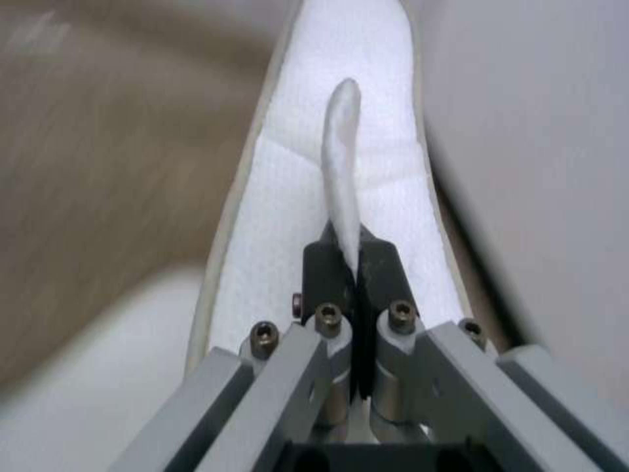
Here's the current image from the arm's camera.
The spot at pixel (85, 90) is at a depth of 32.1 cm.
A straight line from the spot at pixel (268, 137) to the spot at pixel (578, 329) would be 44.9 cm long.
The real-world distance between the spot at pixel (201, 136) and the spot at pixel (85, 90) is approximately 11.5 cm.
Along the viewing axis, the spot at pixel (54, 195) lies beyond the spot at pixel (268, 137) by 7.2 cm.
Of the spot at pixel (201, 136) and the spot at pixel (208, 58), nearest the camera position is the spot at pixel (201, 136).
